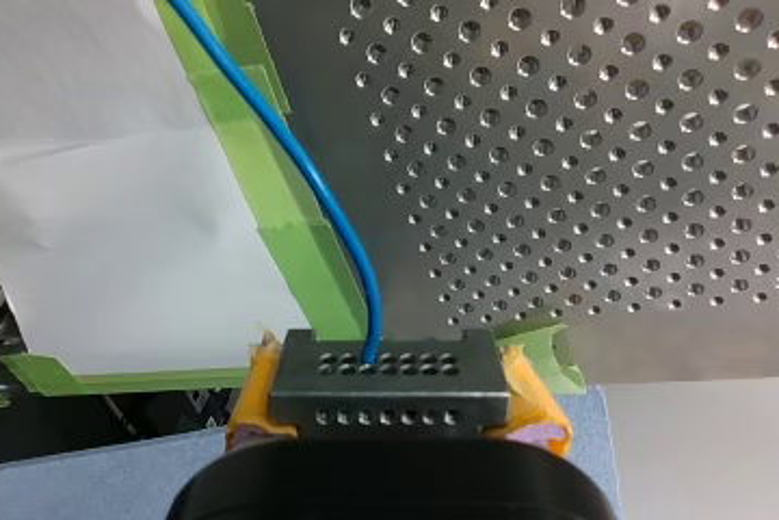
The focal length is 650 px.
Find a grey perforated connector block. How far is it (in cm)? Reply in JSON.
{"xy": [429, 393], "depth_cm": 10.7}
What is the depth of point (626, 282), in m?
0.346
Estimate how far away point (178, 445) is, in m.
0.480
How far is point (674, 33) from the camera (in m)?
0.251
